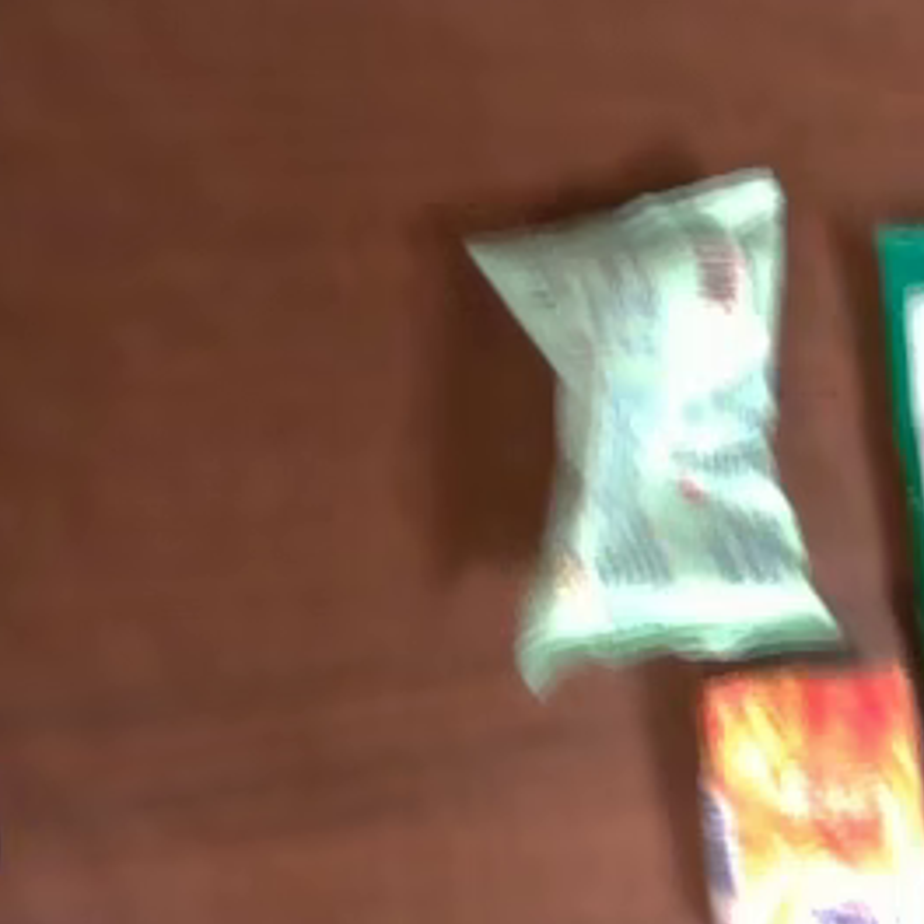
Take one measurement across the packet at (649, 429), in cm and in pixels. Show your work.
Actual size ≈ 11.5 cm
Opposite edges: (622, 213), (679, 654)
Size in the image = √((679 - 622)² + (654 - 213)²) = 445 px
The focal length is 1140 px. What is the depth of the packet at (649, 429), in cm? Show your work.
Distance from the camera = focal length × actual size / size in the image = 1140 × 11.5 / 445 = 29.5 cm
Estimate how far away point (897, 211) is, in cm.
33.4
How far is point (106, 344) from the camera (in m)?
0.311
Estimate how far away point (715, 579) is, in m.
0.282
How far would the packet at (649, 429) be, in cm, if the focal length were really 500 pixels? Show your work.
Distance from the camera = focal length × actual size / size in the image = 500 × 11.5 / 445 = 12.9 cm
